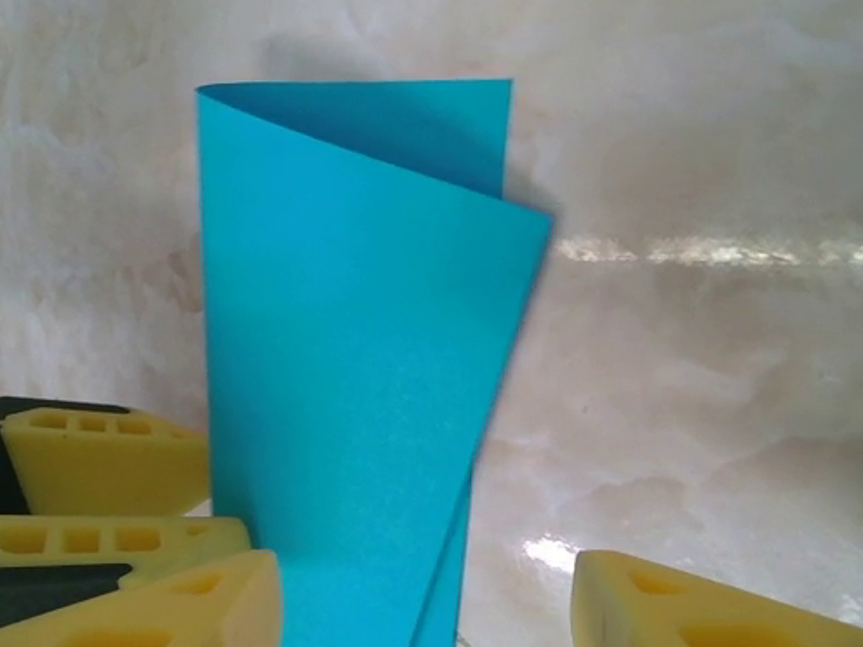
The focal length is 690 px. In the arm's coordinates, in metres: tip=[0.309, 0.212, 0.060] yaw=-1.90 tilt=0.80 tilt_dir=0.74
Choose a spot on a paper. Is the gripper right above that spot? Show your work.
Paper: at (371, 265)
Spot straight below the gripper: (605, 488)
Error right in the image ≈ -0.055 m
Error up in the image ≈ 0.043 m
Image right, in the arm's axes = (cos(yaw), sin(yaw)) = (cos(-1.90), sin(-1.90)) = (-0.323, -0.946)
Image up, in the arm's axes = (-sin(yaw), cos(yaw)) = (0.946, -0.323)
Move = error right × image right + error up × image up = -0.055 × (-0.323, -0.946) + 0.043 × (0.946, -0.323) = (0.058, 0.038) m
Target = tip + move = (0.309, 0.212) + (0.058, 0.038) = (0.367, 0.250) m
Length of the move = √(0.058² + 0.038²) = 0.069 m
Lined up (within 0.02 m)? 0.069 ≥ 0.02, so no
